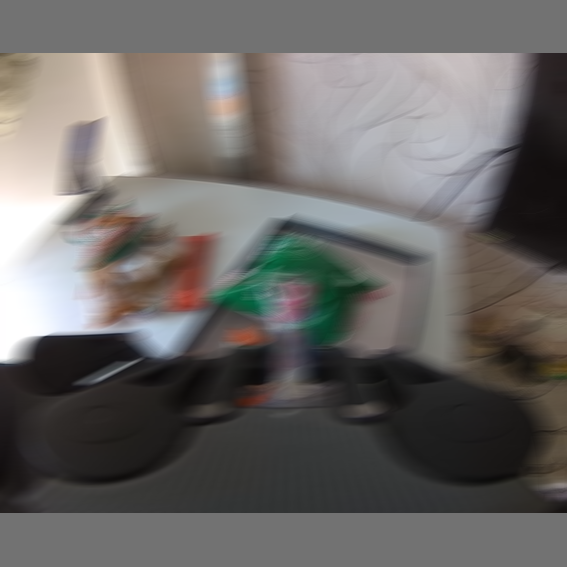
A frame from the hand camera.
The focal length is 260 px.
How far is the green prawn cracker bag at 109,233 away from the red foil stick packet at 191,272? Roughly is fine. 14 centimetres
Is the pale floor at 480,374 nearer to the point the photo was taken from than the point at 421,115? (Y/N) N
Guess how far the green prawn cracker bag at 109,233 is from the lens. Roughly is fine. 30 centimetres
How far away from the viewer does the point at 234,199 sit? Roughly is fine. 42 centimetres
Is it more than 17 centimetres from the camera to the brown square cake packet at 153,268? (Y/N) Y
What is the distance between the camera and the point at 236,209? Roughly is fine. 40 centimetres
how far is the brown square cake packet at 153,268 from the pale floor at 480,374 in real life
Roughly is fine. 76 centimetres
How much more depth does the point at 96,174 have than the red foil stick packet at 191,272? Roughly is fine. 37 centimetres
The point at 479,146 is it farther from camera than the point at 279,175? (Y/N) N
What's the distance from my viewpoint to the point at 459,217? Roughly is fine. 42 centimetres
